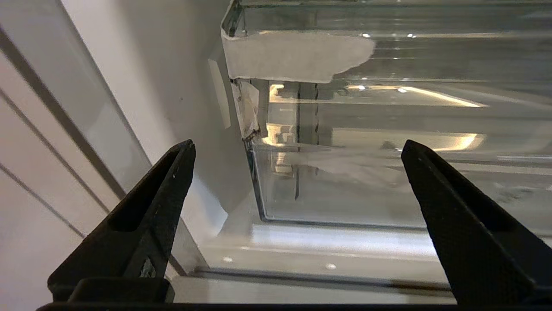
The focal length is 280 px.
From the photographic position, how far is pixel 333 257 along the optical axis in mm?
197

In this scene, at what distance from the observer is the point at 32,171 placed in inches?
7.39

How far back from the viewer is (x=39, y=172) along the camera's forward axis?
0.189 meters
